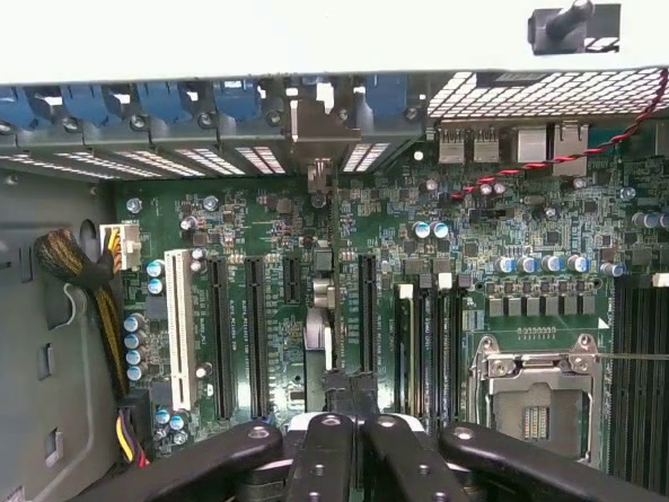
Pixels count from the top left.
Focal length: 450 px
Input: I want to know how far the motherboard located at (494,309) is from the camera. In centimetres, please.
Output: ~24.4 cm
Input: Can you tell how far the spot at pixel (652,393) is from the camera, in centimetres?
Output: ~25.4 cm
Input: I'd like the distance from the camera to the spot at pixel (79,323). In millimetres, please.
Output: ~212 mm
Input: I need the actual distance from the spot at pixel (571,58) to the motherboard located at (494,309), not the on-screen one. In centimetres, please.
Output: ~17.0 cm
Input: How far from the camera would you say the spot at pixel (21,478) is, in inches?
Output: ~6.6 in
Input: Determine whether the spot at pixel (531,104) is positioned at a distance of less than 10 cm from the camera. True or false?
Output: false
